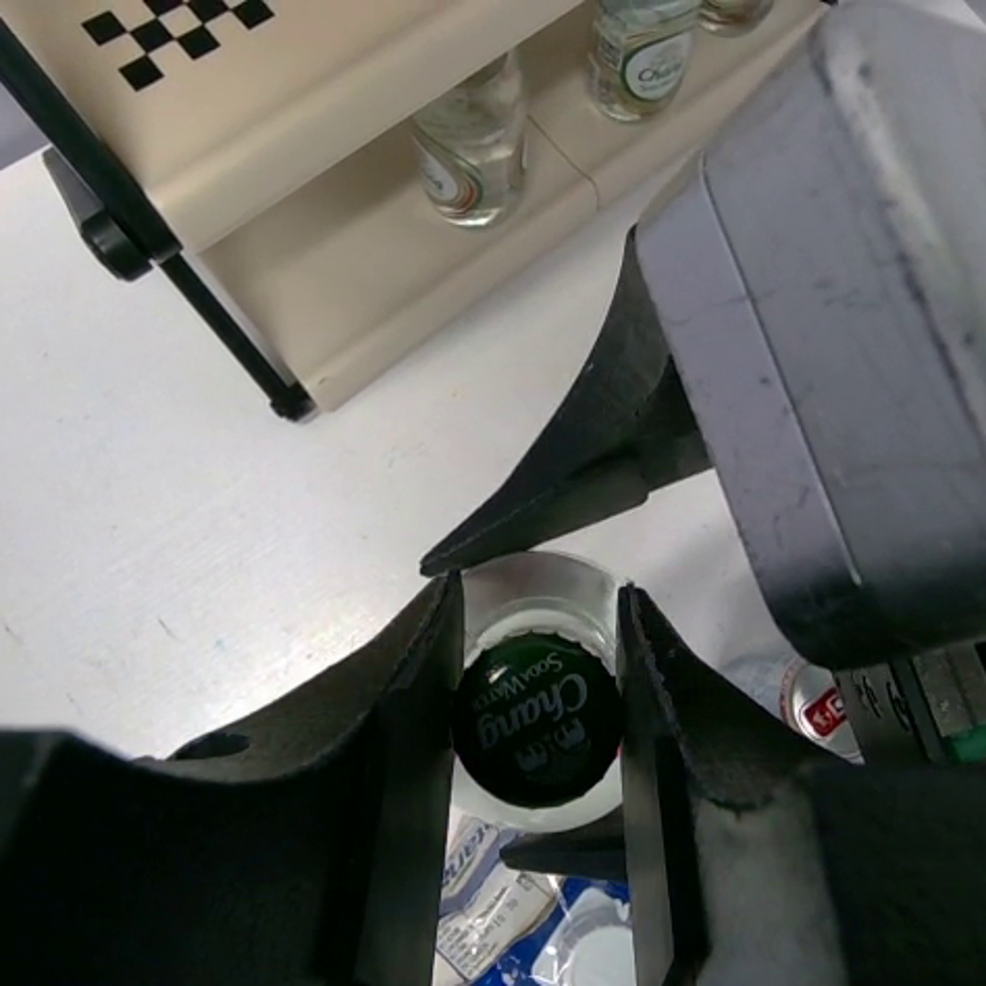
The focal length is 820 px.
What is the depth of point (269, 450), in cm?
50.6
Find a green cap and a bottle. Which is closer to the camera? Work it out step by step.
Green cap: at (537, 716), depth ≈ 12.6 cm
Bottle: at (469, 134), depth ≈ 42.6 cm
Compare the depths: 12.6 < 42.6
Answer: green cap
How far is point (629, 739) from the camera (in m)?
0.129
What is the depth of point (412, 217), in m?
0.519
